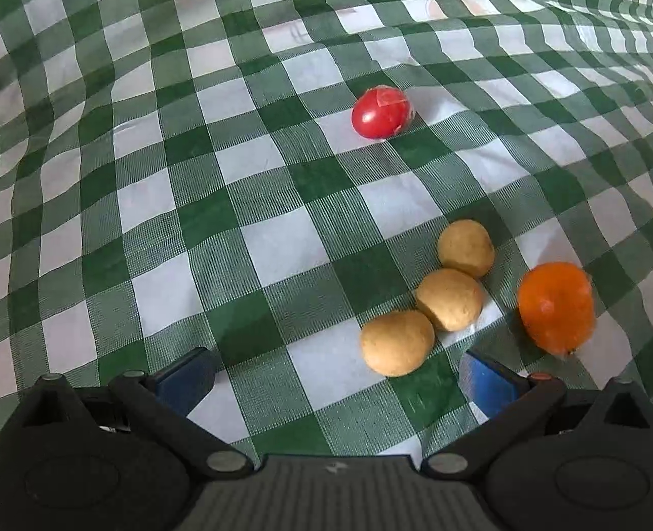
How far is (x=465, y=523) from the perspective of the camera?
0.144 ft

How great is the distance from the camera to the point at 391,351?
134 millimetres

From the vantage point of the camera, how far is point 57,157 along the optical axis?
20.4cm

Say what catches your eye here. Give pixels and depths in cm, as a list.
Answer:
- green-and-white checked cloth (269, 247): 17.0 cm
- red fruit (380, 113): 18.4 cm

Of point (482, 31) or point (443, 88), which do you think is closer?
point (443, 88)

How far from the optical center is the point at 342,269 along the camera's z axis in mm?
166

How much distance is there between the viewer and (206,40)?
24.2cm

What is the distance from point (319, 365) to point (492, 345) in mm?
74

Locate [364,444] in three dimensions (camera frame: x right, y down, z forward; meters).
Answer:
(0.014, 0.069, 0.133)

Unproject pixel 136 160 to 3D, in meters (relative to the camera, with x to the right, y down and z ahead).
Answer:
(-0.113, -0.061, 0.196)

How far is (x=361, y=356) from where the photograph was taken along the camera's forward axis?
0.489 ft

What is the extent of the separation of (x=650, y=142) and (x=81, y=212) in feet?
1.320

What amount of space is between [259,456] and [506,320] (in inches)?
4.68

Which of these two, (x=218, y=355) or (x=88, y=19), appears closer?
(x=218, y=355)

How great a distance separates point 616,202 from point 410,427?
0.592 feet

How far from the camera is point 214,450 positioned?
0.064 metres

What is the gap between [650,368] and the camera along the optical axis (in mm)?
136

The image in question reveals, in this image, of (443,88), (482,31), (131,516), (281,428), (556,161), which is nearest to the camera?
(131,516)
